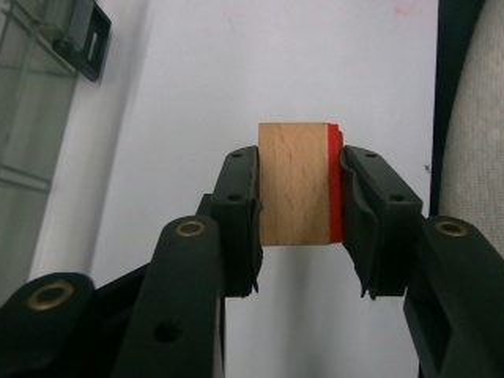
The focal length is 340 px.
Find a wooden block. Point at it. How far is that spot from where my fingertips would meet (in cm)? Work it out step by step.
Where the fingertips would meet: at (307, 195), depth ≈ 11.2 cm
Wooden block: at (298, 145), depth ≈ 9.1 cm
Ahead = object depth − fingertip depth = 9.1 − 11.2 = -2.1 cm
Right of the fingertips ≈ -0.4 cm
Down from the fingertips ≈ -1.4 cm
Distance = √(ahead² + right² + down²) = √((-2.1)² + (-0.4)² + (-1.4)²) = 2.6 cm
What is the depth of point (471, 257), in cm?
6.3
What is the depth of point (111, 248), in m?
0.132
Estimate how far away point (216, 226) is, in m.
0.072
